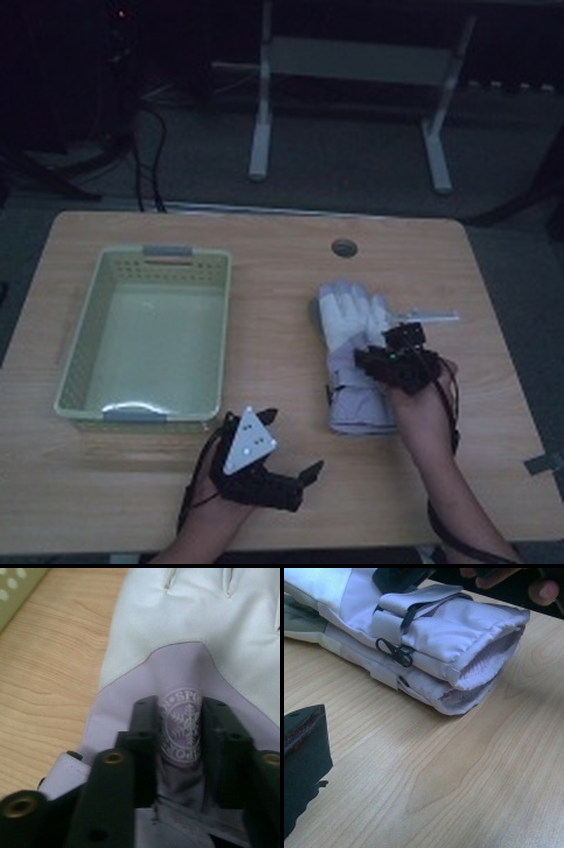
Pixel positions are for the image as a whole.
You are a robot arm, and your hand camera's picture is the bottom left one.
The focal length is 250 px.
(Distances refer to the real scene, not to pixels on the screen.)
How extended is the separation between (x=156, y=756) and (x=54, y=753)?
12.2 centimetres

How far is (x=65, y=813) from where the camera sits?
0.06m

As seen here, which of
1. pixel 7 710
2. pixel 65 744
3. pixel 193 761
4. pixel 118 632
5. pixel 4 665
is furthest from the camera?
pixel 4 665

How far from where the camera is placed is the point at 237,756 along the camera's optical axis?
2.85 inches

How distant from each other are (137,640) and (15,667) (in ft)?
0.45

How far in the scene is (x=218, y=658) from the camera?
0.392 ft

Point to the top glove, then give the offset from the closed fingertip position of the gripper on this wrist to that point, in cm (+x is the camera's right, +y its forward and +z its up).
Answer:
(222, 643), offset (2.5, 0.8, 3.8)

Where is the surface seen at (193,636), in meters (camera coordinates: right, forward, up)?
(0.026, 0.121, 0.035)

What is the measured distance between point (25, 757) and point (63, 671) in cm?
7.4

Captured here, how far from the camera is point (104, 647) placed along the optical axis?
0.699 ft

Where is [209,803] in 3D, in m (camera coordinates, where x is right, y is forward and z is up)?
(0.024, 0.087, -0.033)

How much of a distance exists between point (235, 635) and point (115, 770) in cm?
9.1

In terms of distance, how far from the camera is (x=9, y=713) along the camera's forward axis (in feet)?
0.68

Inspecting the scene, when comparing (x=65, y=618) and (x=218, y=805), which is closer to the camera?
(x=218, y=805)

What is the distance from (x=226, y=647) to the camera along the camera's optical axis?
0.12 metres

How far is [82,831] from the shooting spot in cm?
4.8

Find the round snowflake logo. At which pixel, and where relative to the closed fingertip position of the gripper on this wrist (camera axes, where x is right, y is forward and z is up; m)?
(181,726), offset (0.001, -0.018, 0.000)

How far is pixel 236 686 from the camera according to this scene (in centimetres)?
11.7

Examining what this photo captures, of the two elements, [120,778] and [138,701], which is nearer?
[120,778]
